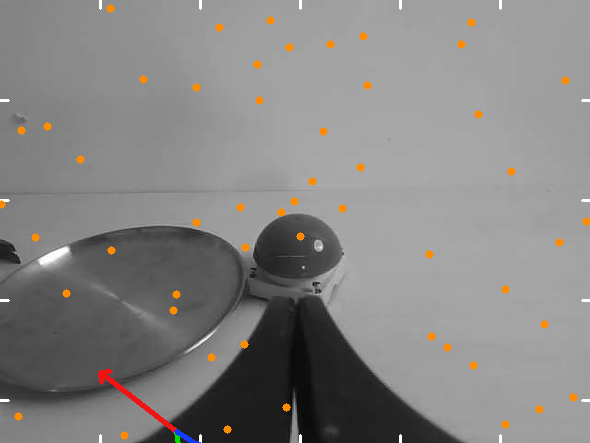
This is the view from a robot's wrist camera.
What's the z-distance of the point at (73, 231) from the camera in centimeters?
63.9
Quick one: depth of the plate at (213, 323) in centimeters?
43.4
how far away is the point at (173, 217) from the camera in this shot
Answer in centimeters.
66.4
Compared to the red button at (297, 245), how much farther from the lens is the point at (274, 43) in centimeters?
17.2
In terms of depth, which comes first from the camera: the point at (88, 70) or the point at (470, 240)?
point at (470, 240)
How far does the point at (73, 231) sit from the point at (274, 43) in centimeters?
38.1
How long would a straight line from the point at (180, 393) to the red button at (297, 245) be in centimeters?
16.8
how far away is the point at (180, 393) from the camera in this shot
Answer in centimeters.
36.7
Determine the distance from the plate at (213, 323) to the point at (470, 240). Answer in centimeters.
33.2
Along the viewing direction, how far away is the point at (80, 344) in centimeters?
42.5
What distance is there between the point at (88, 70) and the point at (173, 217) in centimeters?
24.3
